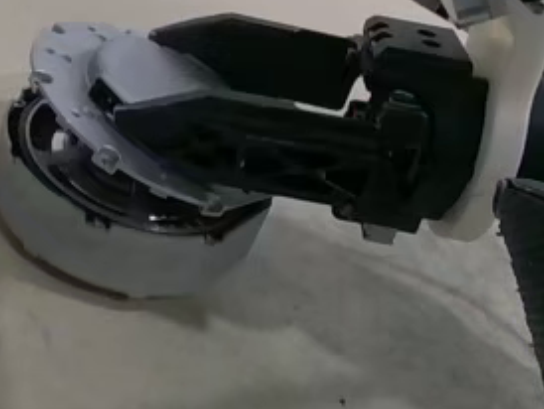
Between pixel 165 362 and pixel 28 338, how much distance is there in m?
0.041

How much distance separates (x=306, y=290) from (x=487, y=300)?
0.295 feet

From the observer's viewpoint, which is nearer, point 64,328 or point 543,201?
point 543,201

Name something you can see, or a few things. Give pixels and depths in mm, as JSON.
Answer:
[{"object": "motor housing", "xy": [130, 233], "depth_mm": 227}]

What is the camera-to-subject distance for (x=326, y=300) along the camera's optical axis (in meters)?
0.292

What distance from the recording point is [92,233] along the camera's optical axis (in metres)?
0.228

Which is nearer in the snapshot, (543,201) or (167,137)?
(543,201)

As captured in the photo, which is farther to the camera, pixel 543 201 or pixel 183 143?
pixel 183 143

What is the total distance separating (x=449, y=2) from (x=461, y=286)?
15.5cm

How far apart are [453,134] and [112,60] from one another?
10.6 cm

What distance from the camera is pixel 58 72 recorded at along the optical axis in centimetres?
23.7

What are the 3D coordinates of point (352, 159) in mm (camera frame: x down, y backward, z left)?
(-13, -223, -22)

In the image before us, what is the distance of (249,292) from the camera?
10.86 inches

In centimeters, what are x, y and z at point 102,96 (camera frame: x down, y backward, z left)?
(-3.3, -23.5, 5.3)

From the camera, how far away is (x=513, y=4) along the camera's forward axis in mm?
207

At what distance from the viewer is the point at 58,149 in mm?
232

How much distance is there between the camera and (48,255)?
0.237 metres

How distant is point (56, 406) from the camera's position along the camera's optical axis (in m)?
0.204
